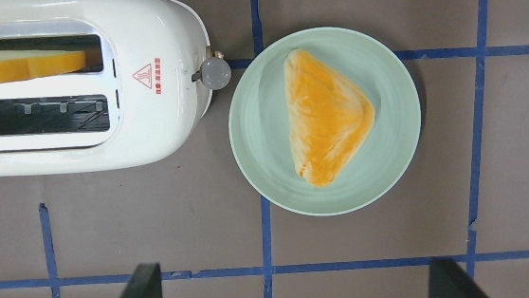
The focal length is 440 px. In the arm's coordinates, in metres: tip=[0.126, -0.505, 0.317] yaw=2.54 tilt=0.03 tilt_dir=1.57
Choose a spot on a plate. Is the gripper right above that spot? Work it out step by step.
Plate: pixel (259, 125)
Going straight down, the gripper lands at: (266, 130)
Offset right in the image ≈ -0.007 m
Offset up in the image ≈ 0.005 m
Image right, in the arm's axes = (cos(yaw), sin(yaw)) = (cos(2.54), sin(2.54)) = (-0.824, 0.566)
Image up, in the arm's axes = (-sin(yaw), cos(yaw)) = (-0.566, -0.824)
Move = offset right · image right + offset up · image up = -0.007 · (-0.824, 0.566) + 0.005 · (-0.566, -0.824) = (0.003, -0.008) m
New position = tip + move = (0.126, -0.505) + (0.003, -0.008) = (0.129, -0.513) m
Distance to move = √(0.003² + (-0.008)²) = 0.009 m
Lined up (within 0.02 m)? 0.009 < 0.02, so yes
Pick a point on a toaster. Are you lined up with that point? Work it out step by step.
Toaster: pixel (121, 111)
Going straight down, the gripper lands at: (266, 130)
Offset right in the image ≈ -0.107 m
Offset up in the image ≈ 0.042 m
Image right, in the arm's axes = (cos(yaw), sin(yaw)) = (cos(2.54), sin(2.54)) = (-0.824, 0.566)
Image up, in the arm's axes = (-sin(yaw), cos(yaw)) = (-0.566, -0.824)
Move = offset right · image right + offset up · image up = -0.107 · (-0.824, 0.566) + 0.042 · (-0.566, -0.824) = (0.064, -0.095) m
New position = tip + move = (0.126, -0.505) + (0.064, -0.095) = (0.190, -0.600) m
Distance to move = √(0.064² + (-0.095)²) = 0.115 m
Lined up (within 0.02 m)? 0.115 ≥ 0.02, so no
